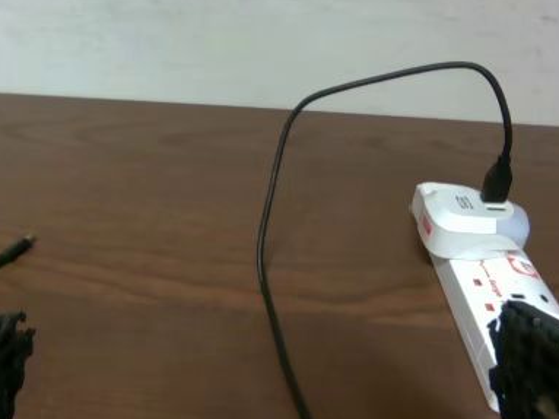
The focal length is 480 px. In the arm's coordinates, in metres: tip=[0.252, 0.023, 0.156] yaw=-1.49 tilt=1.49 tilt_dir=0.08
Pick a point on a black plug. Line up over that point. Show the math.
Black plug: pixel (498, 184)
Spot straight below the gripper: below the image
Gap right in the image ≈ 0.185 m
Gap up in the image ≈ 0.238 m
Image right, in the arm's axes = (cos(yaw), sin(yaw)) = (cos(-1.49), sin(-1.49)) = (0.081, -0.997)
Image up, in the arm's axes = (-sin(yaw), cos(yaw)) = (0.997, 0.081)
Move = gap right · image right + gap up · image up = 0.185 · (0.081, -0.997) + 0.238 · (0.997, 0.081) = (0.252, -0.165) m
Goal = tip + move = (0.252, 0.023) + (0.252, -0.165) = (0.504, -0.142) m
Length of the move = √(0.252² + (-0.165)²) = 0.301 m
Lined up to begin with (within 0.02 m)? 0.301 ≥ 0.02, so no
